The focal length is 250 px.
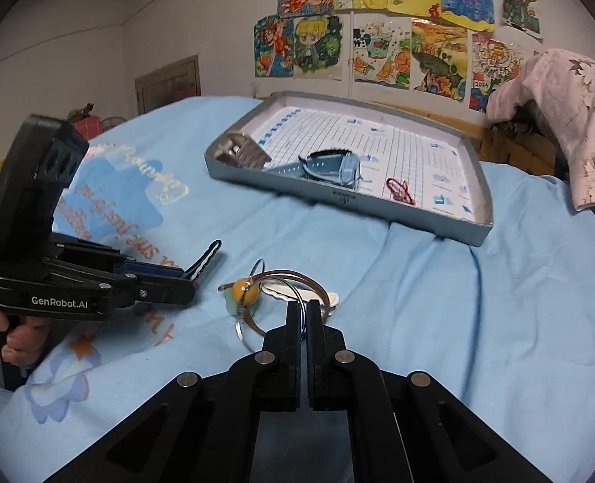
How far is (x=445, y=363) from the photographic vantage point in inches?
4.57

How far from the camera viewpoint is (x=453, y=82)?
0.742 metres

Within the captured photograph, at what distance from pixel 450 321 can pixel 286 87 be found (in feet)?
4.308

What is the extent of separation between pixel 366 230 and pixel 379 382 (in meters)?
0.183

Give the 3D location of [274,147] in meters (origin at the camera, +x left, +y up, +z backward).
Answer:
(0.032, 0.130, -0.329)

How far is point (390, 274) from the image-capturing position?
0.573ft

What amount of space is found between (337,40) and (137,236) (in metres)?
1.184

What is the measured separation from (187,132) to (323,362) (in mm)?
399

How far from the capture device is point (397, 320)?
139 millimetres

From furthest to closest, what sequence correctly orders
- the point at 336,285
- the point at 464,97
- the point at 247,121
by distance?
the point at 464,97 > the point at 247,121 > the point at 336,285

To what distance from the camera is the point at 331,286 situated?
177 mm

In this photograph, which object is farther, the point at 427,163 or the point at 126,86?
the point at 126,86

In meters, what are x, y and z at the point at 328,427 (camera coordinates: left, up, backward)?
(-0.015, -0.089, -0.094)

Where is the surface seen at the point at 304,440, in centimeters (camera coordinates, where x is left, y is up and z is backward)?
(-0.3, -9.2, -8.8)

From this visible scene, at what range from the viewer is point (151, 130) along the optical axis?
13.71 inches

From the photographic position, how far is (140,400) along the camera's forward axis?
9.3 centimetres

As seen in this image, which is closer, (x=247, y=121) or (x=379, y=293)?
(x=379, y=293)

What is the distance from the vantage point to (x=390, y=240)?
0.717ft

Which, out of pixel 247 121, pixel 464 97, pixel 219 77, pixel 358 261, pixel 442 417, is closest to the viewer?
pixel 442 417

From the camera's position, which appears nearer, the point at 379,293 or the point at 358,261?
the point at 379,293

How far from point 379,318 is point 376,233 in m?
0.111

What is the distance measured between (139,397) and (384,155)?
14.50 inches

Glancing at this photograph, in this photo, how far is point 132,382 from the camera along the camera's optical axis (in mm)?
100
